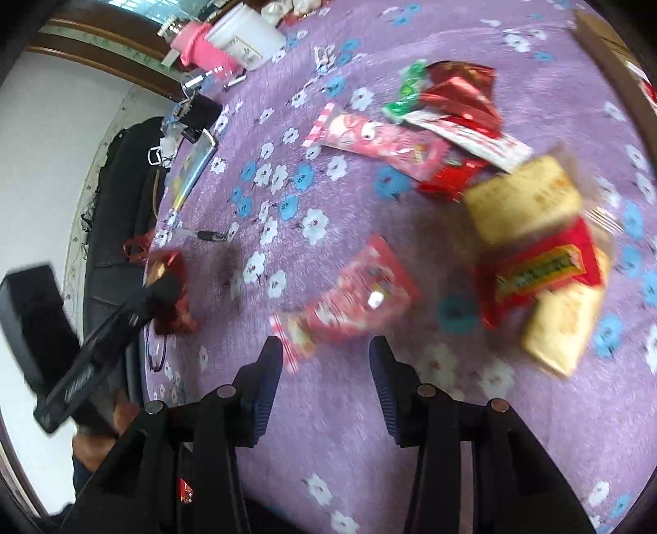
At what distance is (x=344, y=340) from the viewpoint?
5.87 inches

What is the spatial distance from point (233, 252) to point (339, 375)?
0.15m

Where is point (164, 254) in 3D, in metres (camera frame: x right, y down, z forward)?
(-0.113, -0.016, 0.149)

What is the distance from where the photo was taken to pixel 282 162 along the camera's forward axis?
0.20m

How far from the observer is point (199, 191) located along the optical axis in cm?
28.5

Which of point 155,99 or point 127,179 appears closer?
point 127,179

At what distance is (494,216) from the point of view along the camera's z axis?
0.10 meters

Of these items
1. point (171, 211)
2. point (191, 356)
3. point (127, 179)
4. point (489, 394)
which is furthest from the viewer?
point (127, 179)

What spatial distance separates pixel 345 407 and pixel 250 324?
102 mm

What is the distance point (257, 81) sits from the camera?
0.27 meters

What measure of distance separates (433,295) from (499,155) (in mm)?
84

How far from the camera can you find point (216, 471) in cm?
4.3

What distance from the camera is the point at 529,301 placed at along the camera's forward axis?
0.09m

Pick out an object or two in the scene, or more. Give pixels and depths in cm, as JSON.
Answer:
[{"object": "dark red packet", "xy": [176, 319], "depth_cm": 15.1}, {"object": "tablecloth", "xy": [328, 443], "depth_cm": 14.2}]

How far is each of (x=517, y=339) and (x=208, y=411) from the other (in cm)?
13.7

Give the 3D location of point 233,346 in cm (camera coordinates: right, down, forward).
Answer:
(-8.2, 6.2, 20.7)

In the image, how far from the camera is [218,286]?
0.757ft

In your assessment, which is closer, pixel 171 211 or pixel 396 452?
pixel 396 452
